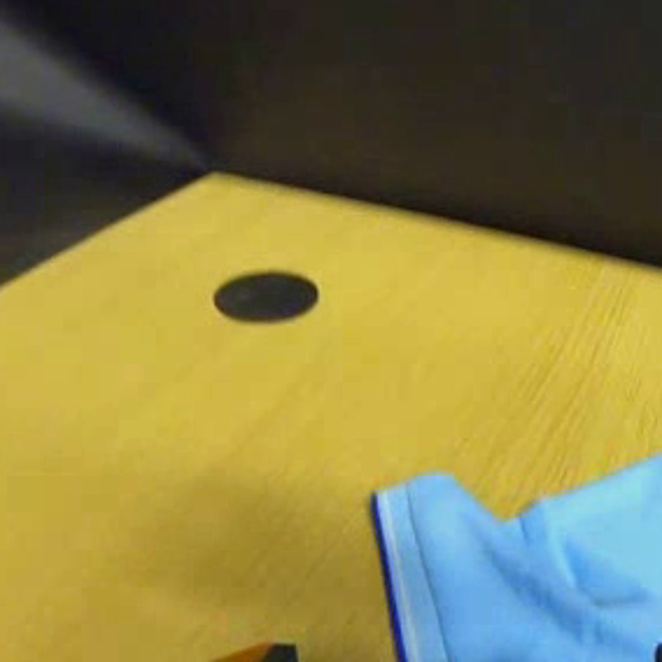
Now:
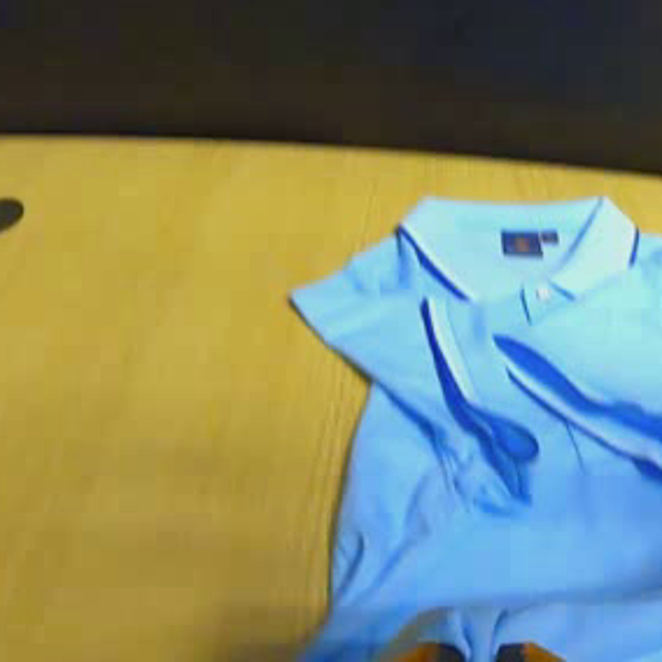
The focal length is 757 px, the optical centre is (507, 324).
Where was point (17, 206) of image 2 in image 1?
[306, 287]
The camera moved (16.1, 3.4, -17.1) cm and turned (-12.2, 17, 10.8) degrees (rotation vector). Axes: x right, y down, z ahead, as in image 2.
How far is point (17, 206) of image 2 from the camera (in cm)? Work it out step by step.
In image 1: (306, 287)
Lens distortion: too large to triangulate
Depth ~ 46.7 cm
